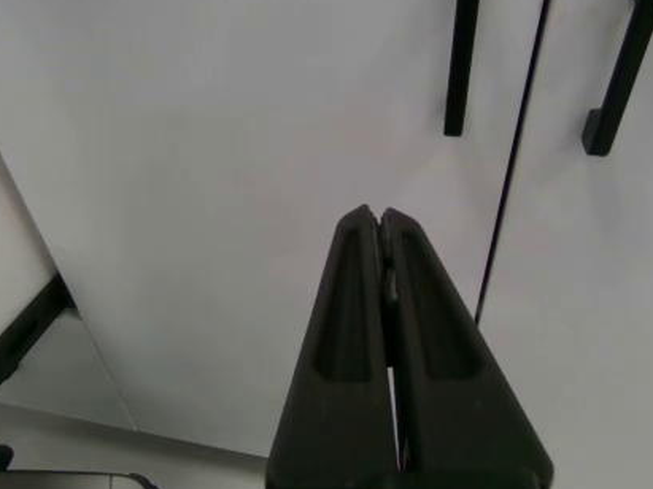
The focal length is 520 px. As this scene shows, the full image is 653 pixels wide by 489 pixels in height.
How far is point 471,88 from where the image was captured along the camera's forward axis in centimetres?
30.6

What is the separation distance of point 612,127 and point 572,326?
0.184m

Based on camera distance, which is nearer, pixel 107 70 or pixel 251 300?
pixel 107 70

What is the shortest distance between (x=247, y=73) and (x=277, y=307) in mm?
214

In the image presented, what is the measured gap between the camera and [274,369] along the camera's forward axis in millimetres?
523

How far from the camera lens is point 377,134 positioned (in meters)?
0.337

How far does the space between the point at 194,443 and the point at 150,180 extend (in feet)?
1.457

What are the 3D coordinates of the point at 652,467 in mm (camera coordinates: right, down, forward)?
(323, 222, 503)

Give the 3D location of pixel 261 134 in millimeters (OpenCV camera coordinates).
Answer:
(-45, -76, 355)

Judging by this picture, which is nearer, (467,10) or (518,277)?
(467,10)

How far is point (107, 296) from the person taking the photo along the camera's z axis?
0.511 m

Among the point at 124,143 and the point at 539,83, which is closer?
the point at 539,83

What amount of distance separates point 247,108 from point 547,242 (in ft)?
0.753

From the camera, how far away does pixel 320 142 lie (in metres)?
0.349

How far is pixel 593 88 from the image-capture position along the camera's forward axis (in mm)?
293

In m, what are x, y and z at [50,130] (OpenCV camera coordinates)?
(-0.210, -0.086, 0.395)

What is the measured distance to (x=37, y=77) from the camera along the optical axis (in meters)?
0.366

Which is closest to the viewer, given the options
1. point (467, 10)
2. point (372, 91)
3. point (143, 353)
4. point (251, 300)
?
point (467, 10)

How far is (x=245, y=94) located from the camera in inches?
13.33

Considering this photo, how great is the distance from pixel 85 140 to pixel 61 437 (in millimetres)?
510

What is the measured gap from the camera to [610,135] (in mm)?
289

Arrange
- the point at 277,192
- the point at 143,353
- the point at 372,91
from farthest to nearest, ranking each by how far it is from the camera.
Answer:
1. the point at 143,353
2. the point at 277,192
3. the point at 372,91

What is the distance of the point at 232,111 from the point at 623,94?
0.237 metres
